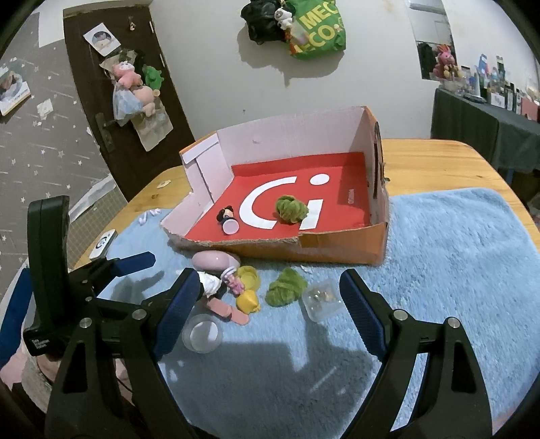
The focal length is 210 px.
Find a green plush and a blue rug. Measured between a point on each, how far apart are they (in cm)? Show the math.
Green plush: at (289, 285), depth ≈ 17.1 cm
Blue rug: at (284, 375), depth ≈ 12.7 cm
Difference in the image plane ≈ 6.5 cm
Depth difference = 17.1 - 12.7 = 4.4 cm
Total distance = sqrt(difference in the image plane^2 + depth difference^2) = sqrt(6.5^2 + 4.4^2) = 7.8 cm
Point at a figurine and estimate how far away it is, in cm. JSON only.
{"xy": [225, 217], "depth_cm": 27.3}
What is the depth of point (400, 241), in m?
0.190
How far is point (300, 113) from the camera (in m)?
0.310
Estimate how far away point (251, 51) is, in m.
1.032
